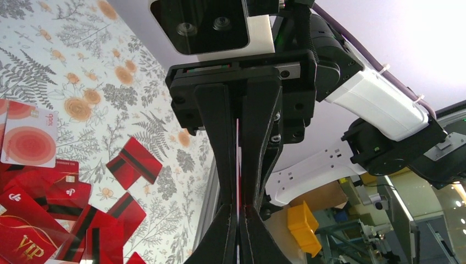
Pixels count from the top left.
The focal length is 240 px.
In image terms, the vertical direction the red vip card at [127, 211] must move to reach the red credit card at [134, 154] is up.
To be horizontally centred in the photo, the red vip card at [127, 211] would need to move right.
To be horizontally centred in the photo, the red credit card at [134, 154] would need to move right.
